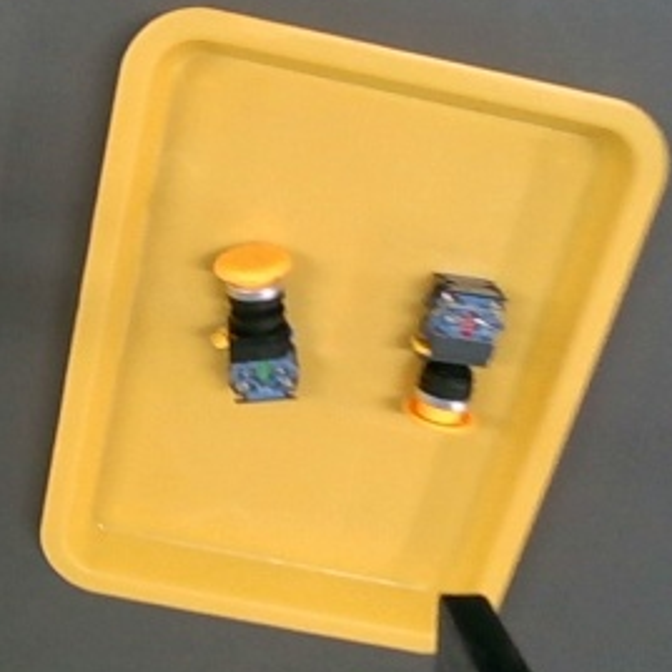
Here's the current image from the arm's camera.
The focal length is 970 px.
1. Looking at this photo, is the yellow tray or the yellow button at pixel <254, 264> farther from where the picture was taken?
Probably the yellow tray.
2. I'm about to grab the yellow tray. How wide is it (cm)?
It's about 26.7 centimeters across.
